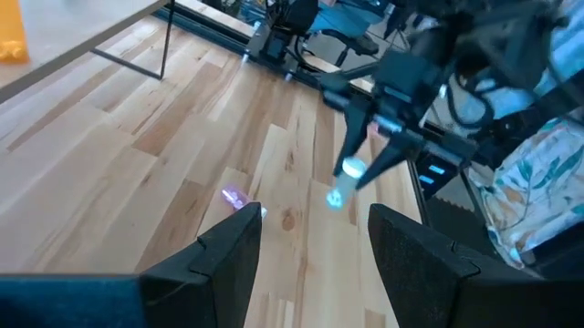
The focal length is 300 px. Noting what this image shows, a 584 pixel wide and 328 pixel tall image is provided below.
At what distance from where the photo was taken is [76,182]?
1.097ft

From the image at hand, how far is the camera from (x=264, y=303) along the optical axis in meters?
0.329

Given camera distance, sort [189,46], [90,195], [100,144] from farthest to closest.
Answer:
[189,46] → [100,144] → [90,195]

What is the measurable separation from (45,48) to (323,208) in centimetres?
37.4

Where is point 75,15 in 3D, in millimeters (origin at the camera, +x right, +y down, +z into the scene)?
(-218, -151, 292)

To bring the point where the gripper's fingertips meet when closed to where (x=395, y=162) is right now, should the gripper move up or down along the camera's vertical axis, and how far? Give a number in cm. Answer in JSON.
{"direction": "up", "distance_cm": 2.3}

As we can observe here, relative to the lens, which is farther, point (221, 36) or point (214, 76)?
point (221, 36)

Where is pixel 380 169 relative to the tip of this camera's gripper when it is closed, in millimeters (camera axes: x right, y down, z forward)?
(88, -16, 223)

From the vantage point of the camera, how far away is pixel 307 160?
0.527m

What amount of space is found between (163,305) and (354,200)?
1.592 ft

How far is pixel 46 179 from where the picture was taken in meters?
0.324

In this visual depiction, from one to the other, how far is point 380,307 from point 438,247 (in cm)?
36.4

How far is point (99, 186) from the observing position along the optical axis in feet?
1.124

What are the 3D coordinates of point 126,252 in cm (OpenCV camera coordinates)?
(-17.5, 9.1, 30.7)

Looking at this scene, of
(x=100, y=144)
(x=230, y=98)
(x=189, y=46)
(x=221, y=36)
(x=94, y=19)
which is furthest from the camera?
(x=221, y=36)

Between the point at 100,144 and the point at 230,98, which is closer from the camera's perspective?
the point at 100,144

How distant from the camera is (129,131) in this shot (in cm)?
41.2

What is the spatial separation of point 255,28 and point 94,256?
69.0 cm

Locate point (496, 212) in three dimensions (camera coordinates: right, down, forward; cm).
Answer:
(170.3, 39.0, 245.5)

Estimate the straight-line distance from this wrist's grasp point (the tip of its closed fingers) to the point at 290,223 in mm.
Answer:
315

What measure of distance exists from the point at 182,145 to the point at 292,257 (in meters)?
0.226

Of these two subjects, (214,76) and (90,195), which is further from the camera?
(214,76)

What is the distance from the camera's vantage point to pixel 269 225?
0.403 metres

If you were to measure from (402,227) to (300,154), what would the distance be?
449mm

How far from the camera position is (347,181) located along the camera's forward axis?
35.6 centimetres

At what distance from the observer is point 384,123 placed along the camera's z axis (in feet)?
1.096

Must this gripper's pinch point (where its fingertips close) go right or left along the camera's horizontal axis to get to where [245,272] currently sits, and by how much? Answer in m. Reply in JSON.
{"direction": "left", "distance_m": 0.023}
